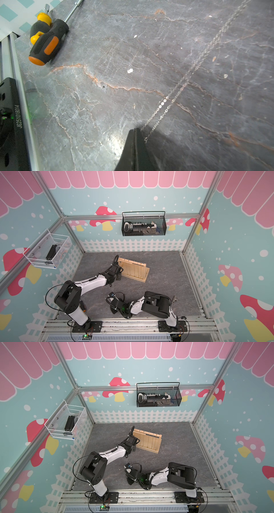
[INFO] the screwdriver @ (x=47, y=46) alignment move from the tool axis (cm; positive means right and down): -16.1, -6.6
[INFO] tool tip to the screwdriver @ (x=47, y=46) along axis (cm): 12.0
